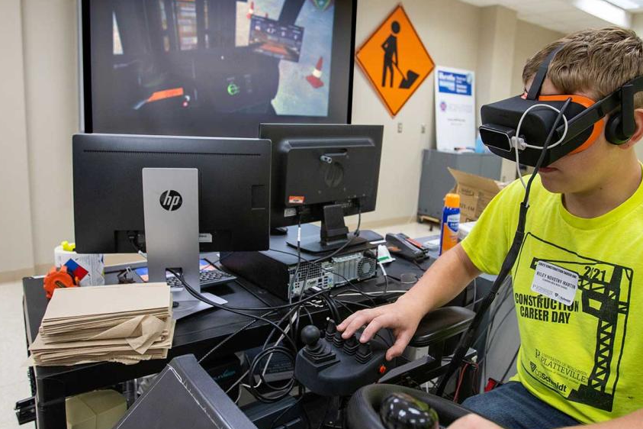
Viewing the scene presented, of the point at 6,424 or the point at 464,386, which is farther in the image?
the point at 6,424

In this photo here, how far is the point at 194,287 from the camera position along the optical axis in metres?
1.39

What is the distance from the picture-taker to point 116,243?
1.36 meters

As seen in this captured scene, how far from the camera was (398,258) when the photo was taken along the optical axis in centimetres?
188

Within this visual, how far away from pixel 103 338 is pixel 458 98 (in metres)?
5.30

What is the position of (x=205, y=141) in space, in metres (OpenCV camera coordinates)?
(-0.33, -0.21, 1.36)

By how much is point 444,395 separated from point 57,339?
2.85 feet

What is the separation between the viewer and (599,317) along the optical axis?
3.05 ft

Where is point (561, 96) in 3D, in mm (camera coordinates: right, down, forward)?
(450, -222, 857)

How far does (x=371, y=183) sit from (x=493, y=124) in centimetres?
88

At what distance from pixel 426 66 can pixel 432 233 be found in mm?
1893

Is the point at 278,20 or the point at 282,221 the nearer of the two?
the point at 282,221

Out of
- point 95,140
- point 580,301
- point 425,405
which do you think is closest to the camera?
point 425,405

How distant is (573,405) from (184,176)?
1.09 metres

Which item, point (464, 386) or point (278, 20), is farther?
point (278, 20)

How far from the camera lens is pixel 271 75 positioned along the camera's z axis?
4.05 metres

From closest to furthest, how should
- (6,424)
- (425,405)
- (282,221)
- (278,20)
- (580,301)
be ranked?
(425,405)
(580,301)
(282,221)
(6,424)
(278,20)

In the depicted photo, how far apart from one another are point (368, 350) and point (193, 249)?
61 centimetres

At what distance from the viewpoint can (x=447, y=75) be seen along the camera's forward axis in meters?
5.47

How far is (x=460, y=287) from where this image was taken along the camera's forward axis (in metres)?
1.26

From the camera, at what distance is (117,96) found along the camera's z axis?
332cm

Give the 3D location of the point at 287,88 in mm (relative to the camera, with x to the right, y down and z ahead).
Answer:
(-301, -1126, 4177)

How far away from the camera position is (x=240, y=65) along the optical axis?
3.85 metres
